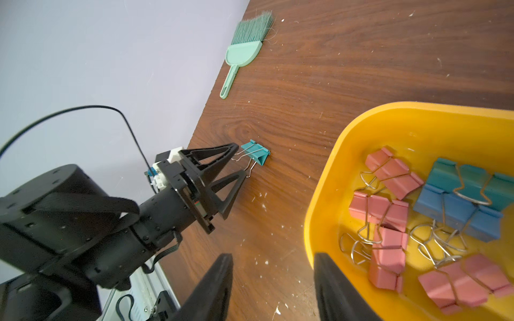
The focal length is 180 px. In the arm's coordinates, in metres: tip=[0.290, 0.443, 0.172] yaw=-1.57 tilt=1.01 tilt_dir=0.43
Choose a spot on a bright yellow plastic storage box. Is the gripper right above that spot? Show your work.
Bright yellow plastic storage box: pixel (425, 132)
Spot straight below the gripper: (338, 255)
Error right in the picture ≈ 0.105 m
Error up in the picture ≈ 0.104 m
Picture right, in the arm's axes = (cos(yaw), sin(yaw)) = (cos(-1.57), sin(-1.57)) = (0.001, -1.000)
Picture up, in the arm's axes = (-sin(yaw), cos(yaw)) = (1.000, 0.001)
Move = error right · picture right + error up · picture up = 0.105 · (0.001, -1.000) + 0.104 · (1.000, 0.001) = (0.104, -0.105) m
New position = tip + move = (0.290, 0.443) + (0.104, -0.105) = (0.394, 0.338) m
Distance to move = √(0.104² + (-0.105)²) = 0.148 m
Lined up (within 0.02 m)? 0.148 ≥ 0.02, so no
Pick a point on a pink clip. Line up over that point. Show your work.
Pink clip: pixel (377, 158)
Spot straight below the gripper: (338, 255)
Error right in the picture ≈ 0.062 m
Error up in the picture ≈ 0.095 m
Picture right, in the arm's axes = (cos(yaw), sin(yaw)) = (cos(-1.57), sin(-1.57)) = (0.001, -1.000)
Picture up, in the arm's axes = (-sin(yaw), cos(yaw)) = (1.000, 0.001)
Move = error right · picture right + error up · picture up = 0.062 · (0.001, -1.000) + 0.095 · (1.000, 0.001) = (0.095, -0.062) m
New position = tip + move = (0.290, 0.443) + (0.095, -0.062) = (0.385, 0.381) m
Distance to move = √(0.095² + (-0.062)²) = 0.113 m
Lined up to begin with (within 0.02 m)? 0.113 ≥ 0.02, so no
